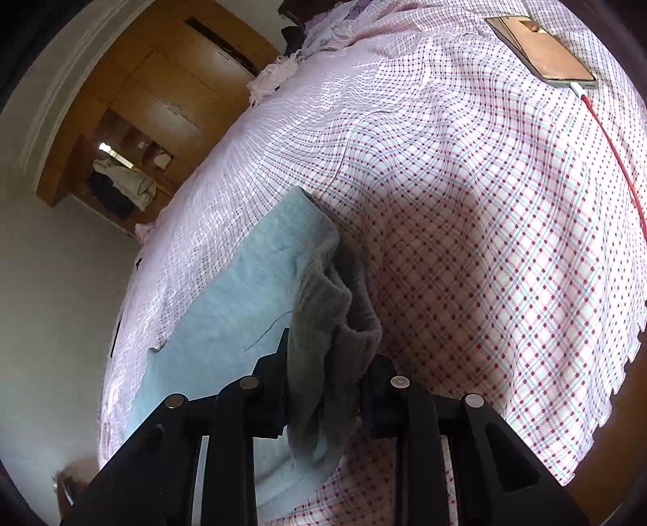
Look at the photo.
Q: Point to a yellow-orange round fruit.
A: I can't spot any yellow-orange round fruit.
